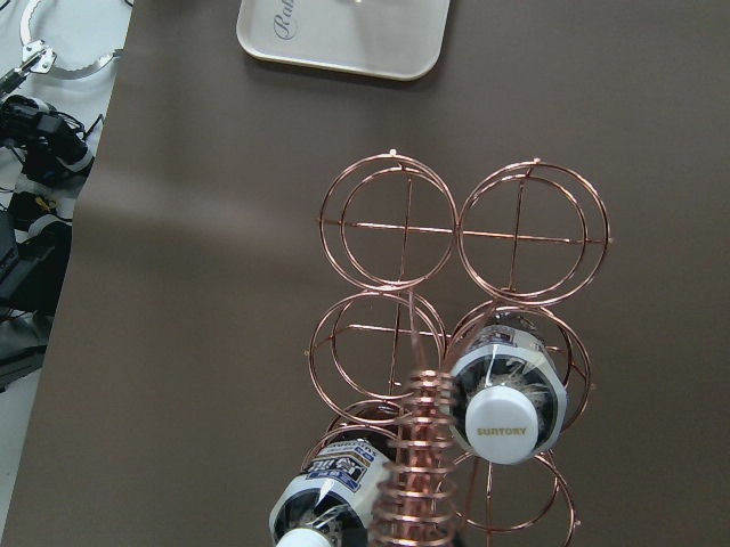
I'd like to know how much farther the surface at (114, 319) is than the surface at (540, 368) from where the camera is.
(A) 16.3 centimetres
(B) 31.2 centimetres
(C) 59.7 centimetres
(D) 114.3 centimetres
(B)

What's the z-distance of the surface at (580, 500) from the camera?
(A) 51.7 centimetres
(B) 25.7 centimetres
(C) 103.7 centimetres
(A)

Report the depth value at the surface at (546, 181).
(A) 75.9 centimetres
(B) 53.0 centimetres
(B)

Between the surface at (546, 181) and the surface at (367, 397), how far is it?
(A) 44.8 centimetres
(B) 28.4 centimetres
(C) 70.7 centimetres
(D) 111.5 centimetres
(B)

